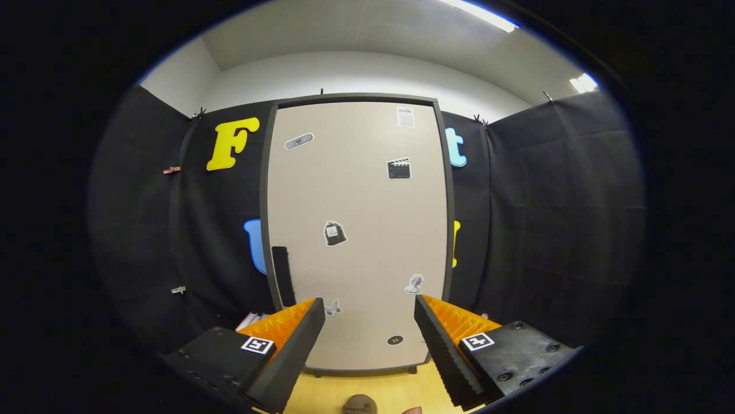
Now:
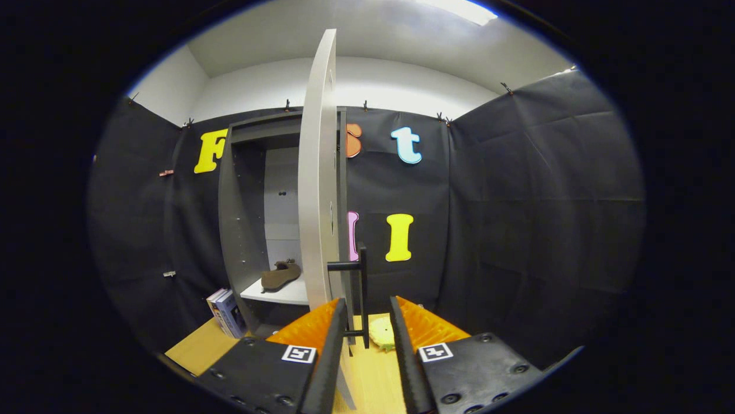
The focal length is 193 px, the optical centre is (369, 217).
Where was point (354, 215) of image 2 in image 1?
hidden
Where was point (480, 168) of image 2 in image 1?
[522, 173]
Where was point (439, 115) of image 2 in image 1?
[476, 117]
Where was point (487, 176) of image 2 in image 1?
[529, 181]
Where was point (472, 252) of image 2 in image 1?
[513, 257]
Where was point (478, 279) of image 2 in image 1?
[518, 284]
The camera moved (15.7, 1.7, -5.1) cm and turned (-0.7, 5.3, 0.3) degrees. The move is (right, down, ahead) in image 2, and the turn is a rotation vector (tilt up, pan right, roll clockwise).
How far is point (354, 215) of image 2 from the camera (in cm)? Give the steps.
Same point in image 1: hidden, so can't triangulate
Depth by eye ≈ 108.3 cm
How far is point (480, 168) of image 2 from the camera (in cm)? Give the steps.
Same point in image 1: (522, 173)
Lens distortion: too large to triangulate
Depth by eye ≈ 93.7 cm
